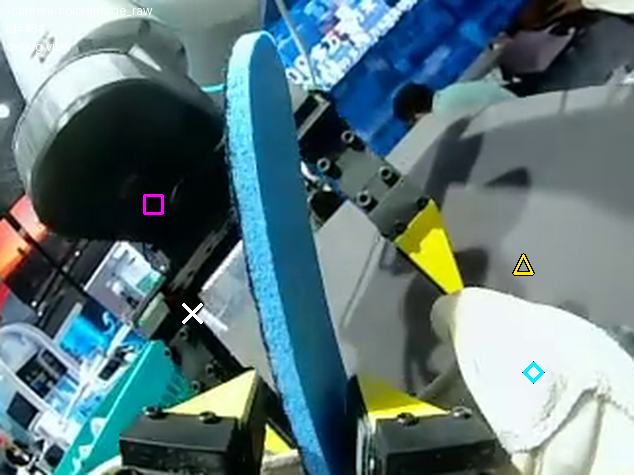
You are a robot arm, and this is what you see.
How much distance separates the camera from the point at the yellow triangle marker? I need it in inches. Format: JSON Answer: {"answer_in": 10.9}
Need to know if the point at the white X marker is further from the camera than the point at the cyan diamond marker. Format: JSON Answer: {"answer": true}
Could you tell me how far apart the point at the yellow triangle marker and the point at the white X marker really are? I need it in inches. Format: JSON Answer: {"answer_in": 9.0}
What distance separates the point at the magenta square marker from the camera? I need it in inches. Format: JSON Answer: {"answer_in": 6.3}
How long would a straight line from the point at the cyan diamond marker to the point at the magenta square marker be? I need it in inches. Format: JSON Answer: {"answer_in": 5.7}
